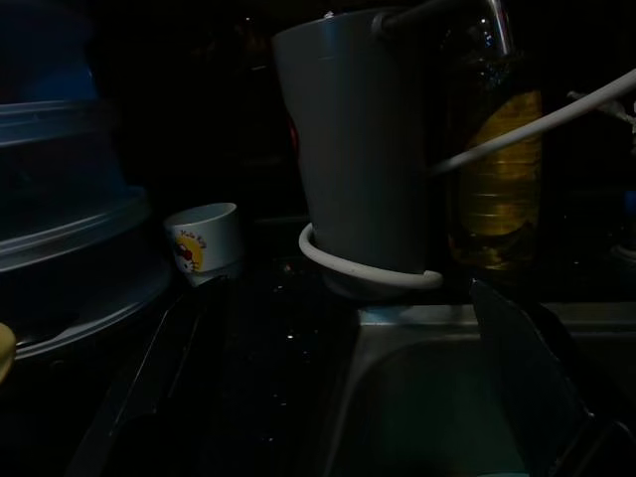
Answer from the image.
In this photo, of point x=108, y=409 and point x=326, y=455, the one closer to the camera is point x=108, y=409.
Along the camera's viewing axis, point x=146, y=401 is 6.3 cm out.
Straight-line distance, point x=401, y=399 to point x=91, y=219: 31.3 cm.
